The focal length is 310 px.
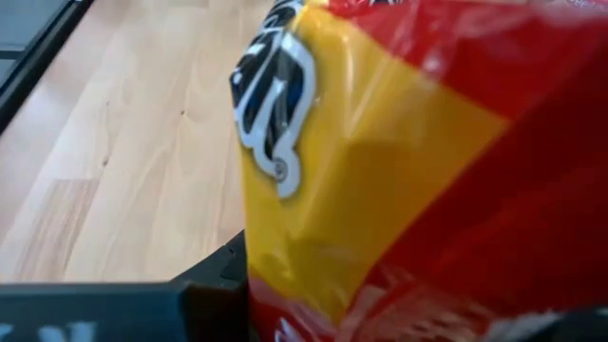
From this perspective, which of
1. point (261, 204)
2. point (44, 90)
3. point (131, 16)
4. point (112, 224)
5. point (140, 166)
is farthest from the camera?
point (131, 16)

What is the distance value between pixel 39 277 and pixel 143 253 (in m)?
0.061

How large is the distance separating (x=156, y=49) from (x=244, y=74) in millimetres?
325

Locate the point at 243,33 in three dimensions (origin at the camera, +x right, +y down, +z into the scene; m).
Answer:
(-0.070, -0.159, 0.357)

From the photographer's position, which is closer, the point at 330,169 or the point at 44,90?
the point at 330,169

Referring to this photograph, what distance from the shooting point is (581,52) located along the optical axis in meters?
0.042

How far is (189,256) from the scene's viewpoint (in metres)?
0.203

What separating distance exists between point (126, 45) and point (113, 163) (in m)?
0.164

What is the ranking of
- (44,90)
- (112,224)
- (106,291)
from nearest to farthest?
1. (106,291)
2. (112,224)
3. (44,90)

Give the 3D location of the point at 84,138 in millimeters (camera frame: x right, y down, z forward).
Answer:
(-184, -26, 255)

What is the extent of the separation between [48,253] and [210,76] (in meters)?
0.200

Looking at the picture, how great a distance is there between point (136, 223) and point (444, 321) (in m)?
0.215

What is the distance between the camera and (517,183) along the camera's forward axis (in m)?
0.046

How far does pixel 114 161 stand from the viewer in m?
0.243

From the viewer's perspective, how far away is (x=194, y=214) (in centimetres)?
22.2

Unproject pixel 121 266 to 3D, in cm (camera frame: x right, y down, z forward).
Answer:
(-11.8, 6.3, 19.7)

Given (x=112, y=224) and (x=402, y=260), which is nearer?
(x=402, y=260)

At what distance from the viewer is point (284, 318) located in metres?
0.062

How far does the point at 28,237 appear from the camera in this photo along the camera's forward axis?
203 millimetres

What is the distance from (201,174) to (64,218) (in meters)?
0.097

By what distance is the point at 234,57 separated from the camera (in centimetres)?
33.1

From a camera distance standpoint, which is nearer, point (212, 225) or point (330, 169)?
point (330, 169)

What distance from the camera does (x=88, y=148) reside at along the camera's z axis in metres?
0.249
